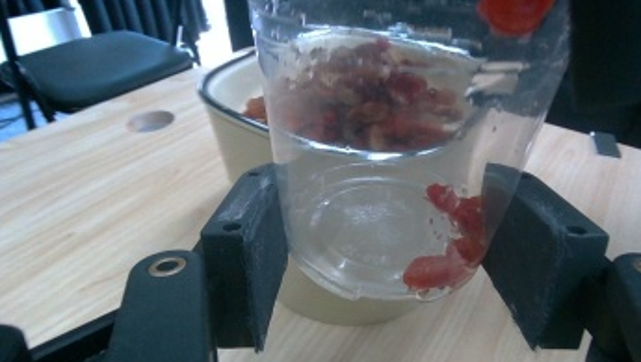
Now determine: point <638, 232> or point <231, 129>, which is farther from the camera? Point <638, 232> is more distant.
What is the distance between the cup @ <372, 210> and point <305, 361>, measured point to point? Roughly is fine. About 17 cm apart.
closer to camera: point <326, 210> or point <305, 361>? That's point <326, 210>.
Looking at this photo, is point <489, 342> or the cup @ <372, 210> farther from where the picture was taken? Point <489, 342> is deeper.
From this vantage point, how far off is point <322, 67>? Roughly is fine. 7 cm.
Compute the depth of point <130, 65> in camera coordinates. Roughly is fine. About 103 cm from the camera.
